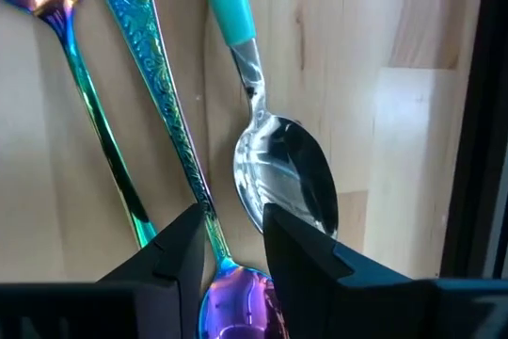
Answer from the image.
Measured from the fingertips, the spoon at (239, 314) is 0.044 m away.
